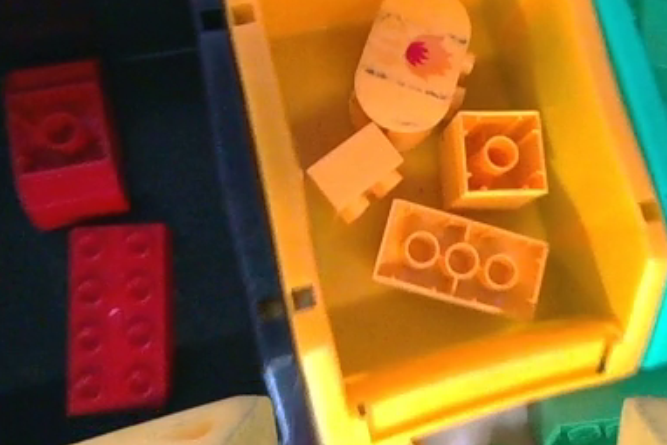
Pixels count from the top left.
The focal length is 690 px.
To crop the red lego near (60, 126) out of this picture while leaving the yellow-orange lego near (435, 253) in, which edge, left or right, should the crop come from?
left

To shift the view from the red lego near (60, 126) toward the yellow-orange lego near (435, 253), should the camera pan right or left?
right

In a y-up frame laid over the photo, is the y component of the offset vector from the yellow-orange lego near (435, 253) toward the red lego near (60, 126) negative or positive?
positive

